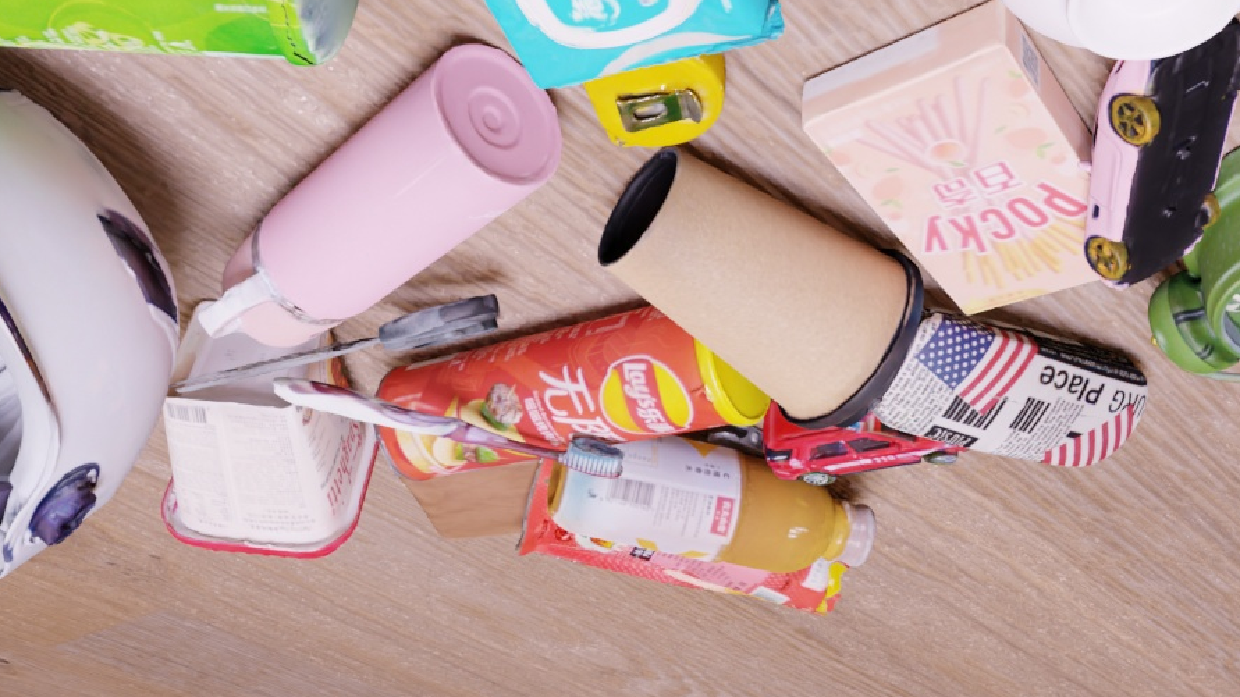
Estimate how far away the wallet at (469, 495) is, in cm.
87.4
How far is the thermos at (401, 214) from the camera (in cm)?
57.0
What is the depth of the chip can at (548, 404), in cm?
68.7
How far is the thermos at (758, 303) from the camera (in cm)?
57.5
